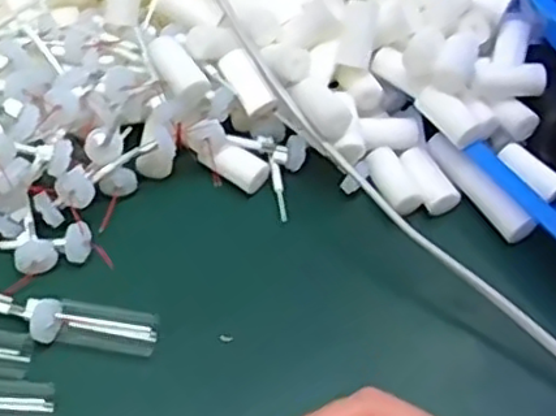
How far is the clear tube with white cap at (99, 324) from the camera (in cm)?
38.9
